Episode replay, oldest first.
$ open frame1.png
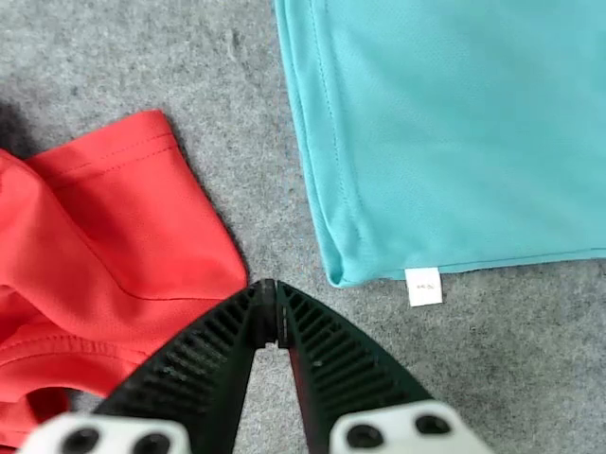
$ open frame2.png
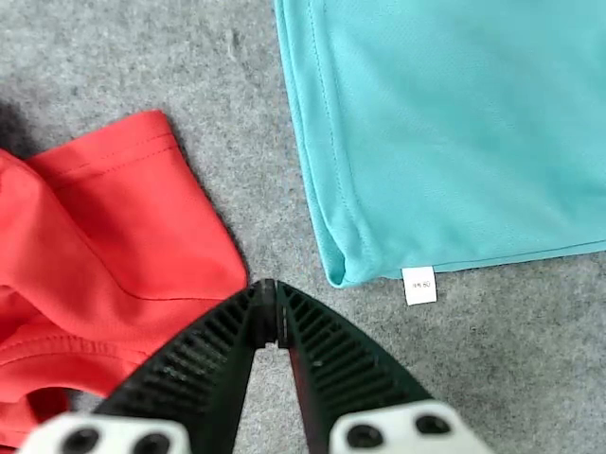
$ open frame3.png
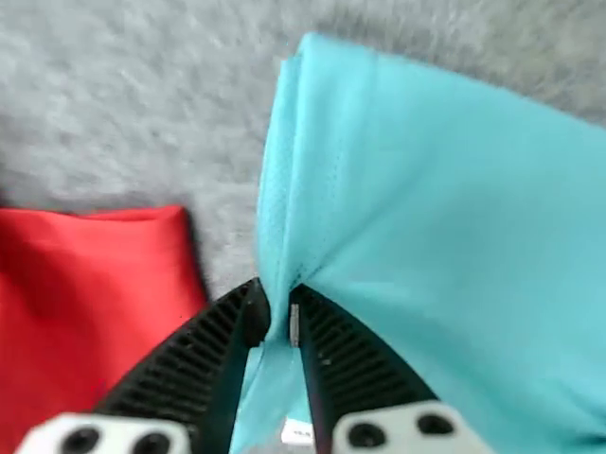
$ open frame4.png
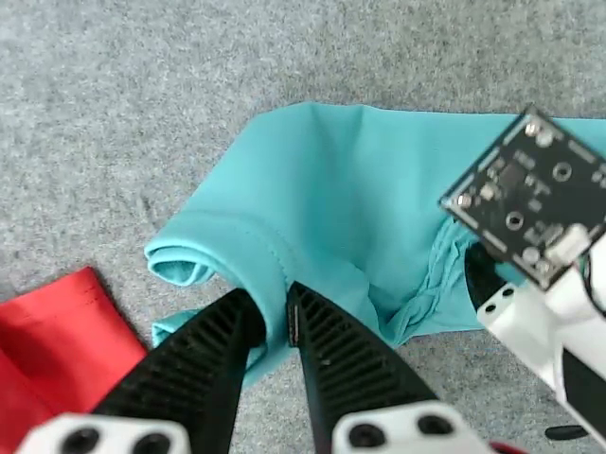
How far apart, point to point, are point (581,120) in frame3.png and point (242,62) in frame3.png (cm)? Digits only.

10.2

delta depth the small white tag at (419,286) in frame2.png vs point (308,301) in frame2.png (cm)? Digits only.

9.6

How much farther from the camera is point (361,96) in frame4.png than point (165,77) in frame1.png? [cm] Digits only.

3.6

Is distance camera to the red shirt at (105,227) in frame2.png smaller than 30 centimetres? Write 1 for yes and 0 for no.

1

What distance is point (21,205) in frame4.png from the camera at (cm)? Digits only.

23.6

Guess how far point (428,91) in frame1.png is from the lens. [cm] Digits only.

19.7

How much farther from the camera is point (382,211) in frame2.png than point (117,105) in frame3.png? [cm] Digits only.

7.5

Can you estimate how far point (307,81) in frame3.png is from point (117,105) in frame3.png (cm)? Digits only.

5.8

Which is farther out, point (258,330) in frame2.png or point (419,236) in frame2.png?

point (419,236) in frame2.png

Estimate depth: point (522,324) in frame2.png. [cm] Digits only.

21.7

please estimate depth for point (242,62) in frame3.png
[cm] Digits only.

12.5

